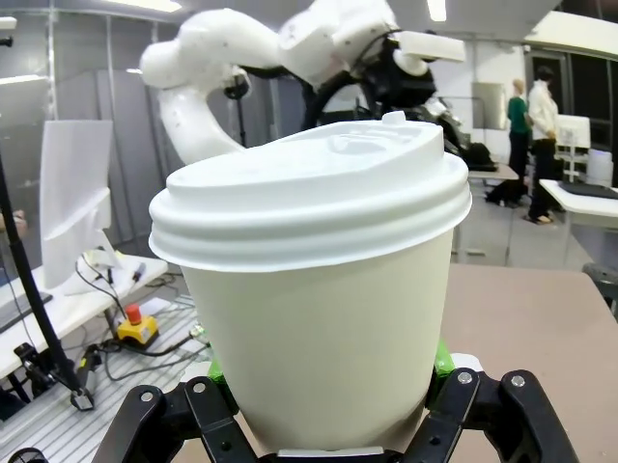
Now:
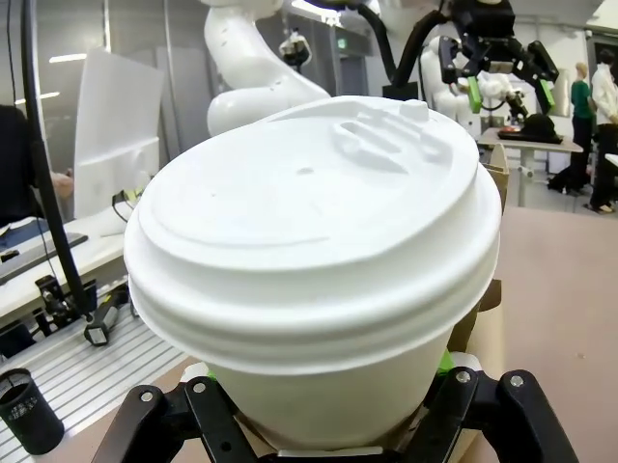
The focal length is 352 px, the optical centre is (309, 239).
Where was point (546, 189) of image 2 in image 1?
[483, 202]
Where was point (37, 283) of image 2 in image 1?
[16, 352]
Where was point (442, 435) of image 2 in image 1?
on the gripper
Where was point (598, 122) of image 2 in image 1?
[534, 137]
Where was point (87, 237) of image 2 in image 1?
[52, 296]
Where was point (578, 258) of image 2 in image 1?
[505, 318]
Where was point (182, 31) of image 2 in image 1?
[124, 57]
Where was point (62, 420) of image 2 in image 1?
out of view
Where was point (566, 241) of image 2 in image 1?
[495, 300]
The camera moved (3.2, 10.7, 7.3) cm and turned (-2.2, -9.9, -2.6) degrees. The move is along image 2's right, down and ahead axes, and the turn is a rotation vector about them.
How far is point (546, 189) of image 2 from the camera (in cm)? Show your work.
Match in image 1: (483, 202)
Lens distortion: too large to triangulate
Estimated depth ≈ 377.4 cm
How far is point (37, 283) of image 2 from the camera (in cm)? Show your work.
Match in image 1: (16, 352)
Lens distortion: too large to triangulate
Estimated depth ≈ 59.9 cm
